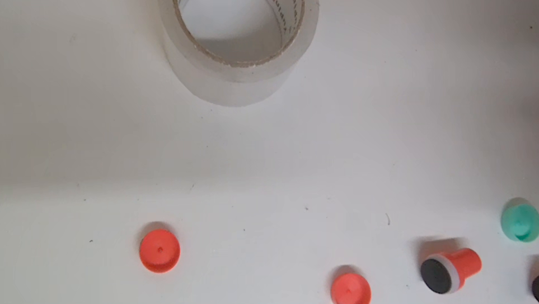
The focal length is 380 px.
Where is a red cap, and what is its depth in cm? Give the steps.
Position in the image: (158, 249)
Opposite edges: (159, 229), (159, 272)
Apparent size = 272 − 229 = 43 px
Real size ≈ 2.7 cm
Distance = focal length × real size ÷ apparent size = 380 × 2.7 ÷ 43 = 23.9 cm
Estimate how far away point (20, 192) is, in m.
0.243
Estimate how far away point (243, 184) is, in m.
0.260
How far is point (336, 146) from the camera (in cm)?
27.0
